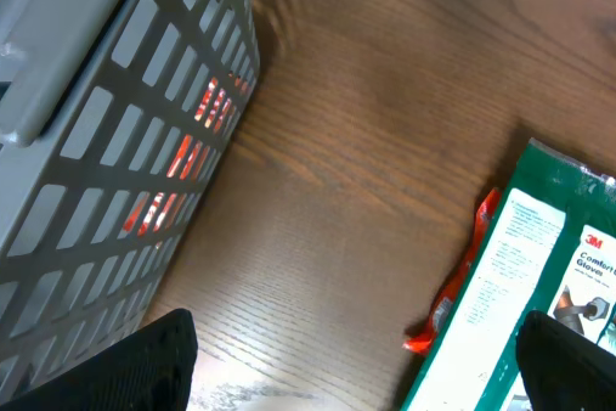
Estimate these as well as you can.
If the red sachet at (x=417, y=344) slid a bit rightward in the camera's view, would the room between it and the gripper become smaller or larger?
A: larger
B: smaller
A
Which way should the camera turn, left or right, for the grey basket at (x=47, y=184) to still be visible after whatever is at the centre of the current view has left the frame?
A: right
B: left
B
